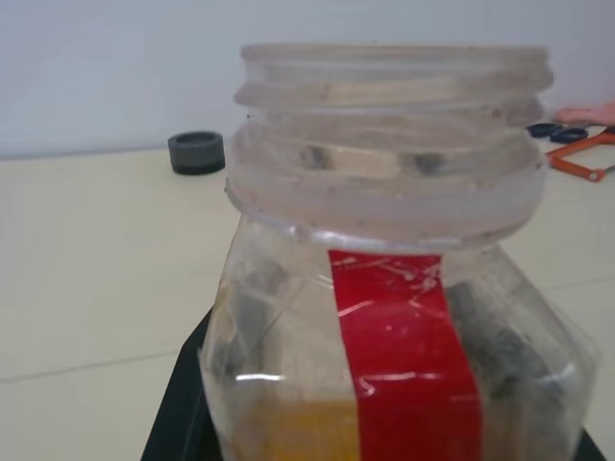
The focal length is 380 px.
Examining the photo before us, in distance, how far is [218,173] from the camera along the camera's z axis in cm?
44.0

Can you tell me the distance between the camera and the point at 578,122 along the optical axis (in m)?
0.60

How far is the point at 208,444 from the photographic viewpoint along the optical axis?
57mm

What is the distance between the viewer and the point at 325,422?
0.163ft

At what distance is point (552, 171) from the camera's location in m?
0.42

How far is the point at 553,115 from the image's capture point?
61.4 cm

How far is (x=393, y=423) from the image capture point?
0.05m

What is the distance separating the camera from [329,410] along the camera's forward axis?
0.05m
